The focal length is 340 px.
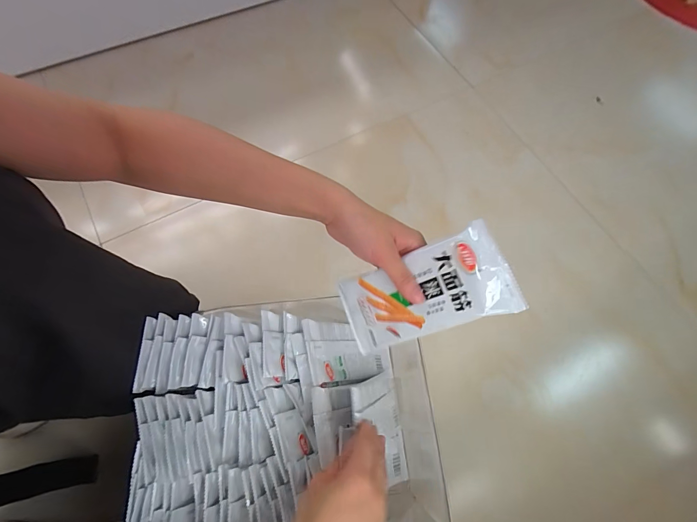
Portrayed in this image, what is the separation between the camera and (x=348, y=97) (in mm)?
726

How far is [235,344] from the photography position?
38.4cm

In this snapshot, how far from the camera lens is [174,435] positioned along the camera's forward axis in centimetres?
33.3

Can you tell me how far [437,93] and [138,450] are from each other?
29.15 inches

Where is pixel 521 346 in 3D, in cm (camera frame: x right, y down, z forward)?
(28.2, 13.9, 55.5)

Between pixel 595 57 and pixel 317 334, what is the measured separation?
90.9 centimetres

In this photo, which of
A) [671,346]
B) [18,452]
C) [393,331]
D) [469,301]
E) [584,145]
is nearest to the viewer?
[469,301]

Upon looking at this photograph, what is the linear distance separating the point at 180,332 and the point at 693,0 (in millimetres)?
1336

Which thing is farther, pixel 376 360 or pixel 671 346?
pixel 671 346

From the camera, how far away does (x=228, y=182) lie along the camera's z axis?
308 mm

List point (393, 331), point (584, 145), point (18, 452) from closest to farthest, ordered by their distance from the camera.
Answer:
point (393, 331)
point (18, 452)
point (584, 145)

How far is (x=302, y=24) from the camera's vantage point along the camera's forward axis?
2.512 ft

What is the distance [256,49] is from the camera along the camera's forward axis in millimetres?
731

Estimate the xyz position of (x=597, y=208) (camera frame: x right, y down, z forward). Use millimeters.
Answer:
(455, -96, 623)

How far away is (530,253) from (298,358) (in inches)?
16.84

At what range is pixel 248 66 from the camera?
2.377 ft

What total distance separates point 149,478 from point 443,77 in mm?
835

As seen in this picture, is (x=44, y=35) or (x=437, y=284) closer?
(x=437, y=284)

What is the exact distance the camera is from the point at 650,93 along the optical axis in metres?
0.895

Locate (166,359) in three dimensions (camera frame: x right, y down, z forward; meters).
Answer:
(-0.200, 0.108, 0.374)

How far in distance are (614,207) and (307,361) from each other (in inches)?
24.25

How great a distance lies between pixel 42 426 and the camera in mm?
474

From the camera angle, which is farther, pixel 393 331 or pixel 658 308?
pixel 658 308
